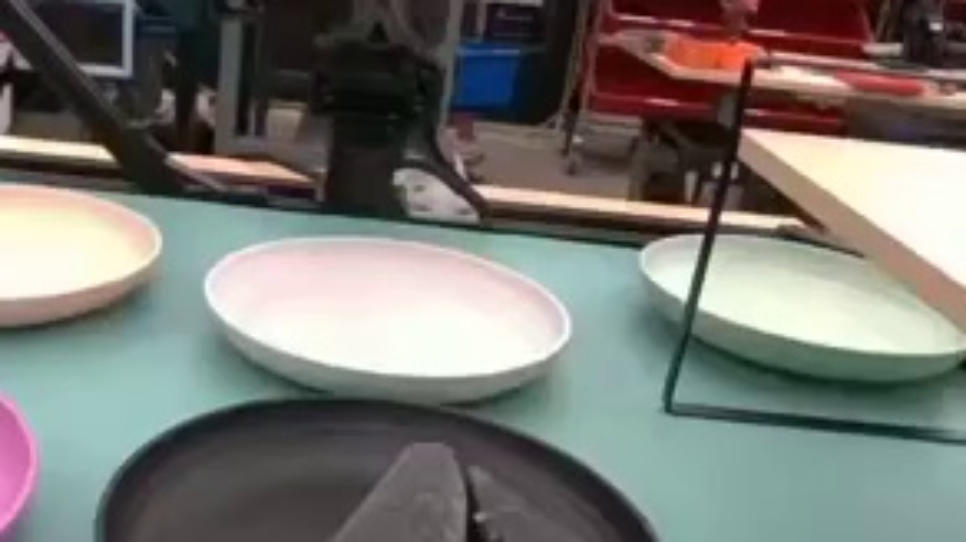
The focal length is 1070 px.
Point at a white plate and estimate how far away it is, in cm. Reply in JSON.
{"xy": [405, 322], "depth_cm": 60.4}
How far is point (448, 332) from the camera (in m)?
0.594
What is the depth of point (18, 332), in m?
0.551
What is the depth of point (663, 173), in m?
3.235
